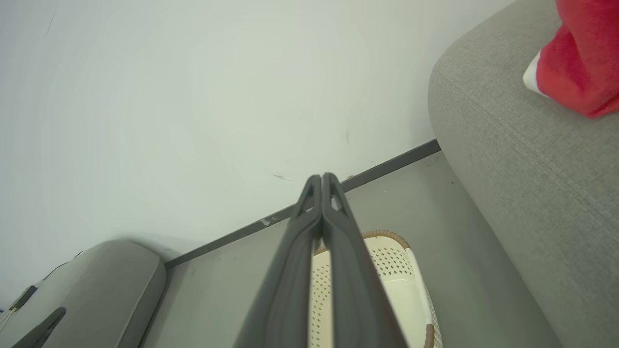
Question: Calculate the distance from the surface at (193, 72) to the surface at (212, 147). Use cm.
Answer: About 22.1 cm, straight-line.

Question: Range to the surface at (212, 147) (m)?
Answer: That's 0.704 m.

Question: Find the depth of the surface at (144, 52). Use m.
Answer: Around 0.525 m.

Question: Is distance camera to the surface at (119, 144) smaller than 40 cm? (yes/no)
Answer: no

